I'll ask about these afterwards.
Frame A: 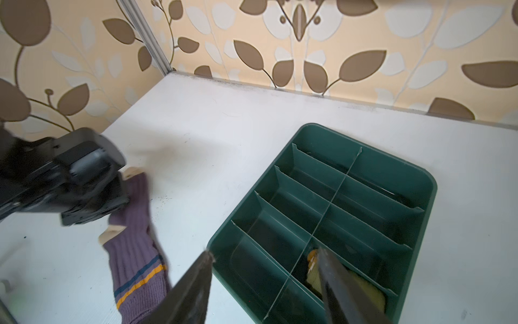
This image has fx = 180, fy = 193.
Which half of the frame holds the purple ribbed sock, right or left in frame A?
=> left
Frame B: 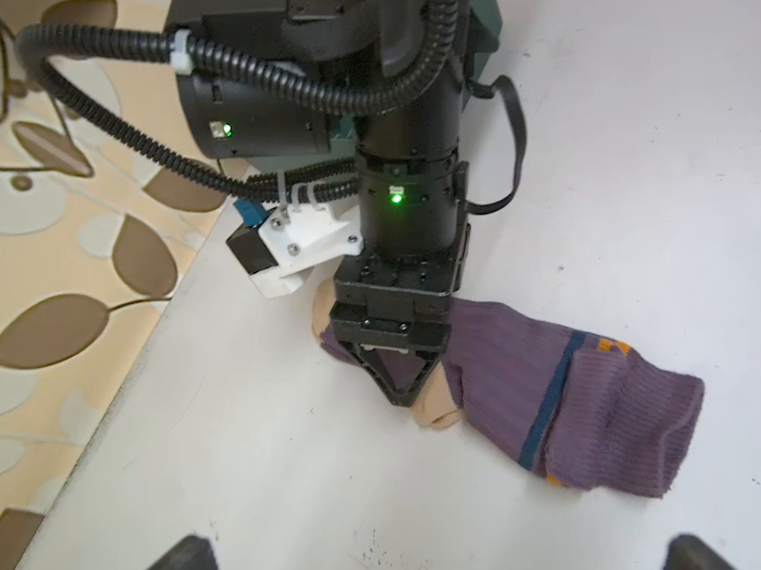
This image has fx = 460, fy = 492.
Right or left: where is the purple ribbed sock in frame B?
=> right
